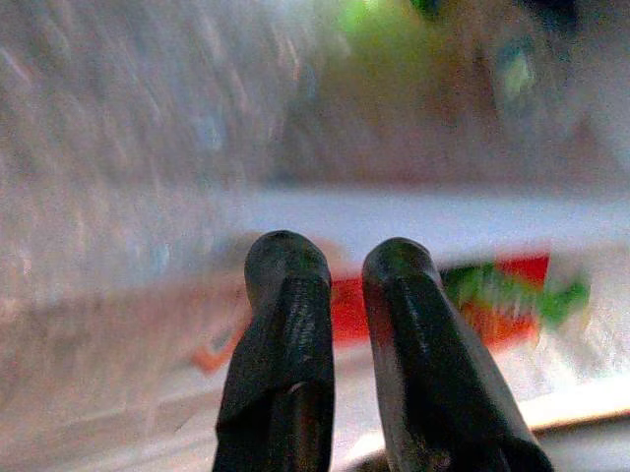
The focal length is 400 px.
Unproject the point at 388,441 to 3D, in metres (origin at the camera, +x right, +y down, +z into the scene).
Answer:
(0.013, 0.038, 0.072)

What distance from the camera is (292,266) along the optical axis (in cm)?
8.5

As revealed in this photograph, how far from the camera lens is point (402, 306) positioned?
72 mm

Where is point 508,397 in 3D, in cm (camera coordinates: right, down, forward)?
(3.0, 2.6, 6.2)

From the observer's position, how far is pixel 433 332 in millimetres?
66

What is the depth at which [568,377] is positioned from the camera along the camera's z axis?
0.444 metres

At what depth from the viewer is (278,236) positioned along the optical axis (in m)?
0.099

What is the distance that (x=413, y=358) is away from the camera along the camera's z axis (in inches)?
2.51

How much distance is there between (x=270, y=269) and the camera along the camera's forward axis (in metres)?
0.087

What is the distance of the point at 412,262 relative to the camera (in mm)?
86

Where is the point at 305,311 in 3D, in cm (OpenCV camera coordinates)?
(-0.2, 1.4, 7.1)

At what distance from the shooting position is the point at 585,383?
1.427 feet
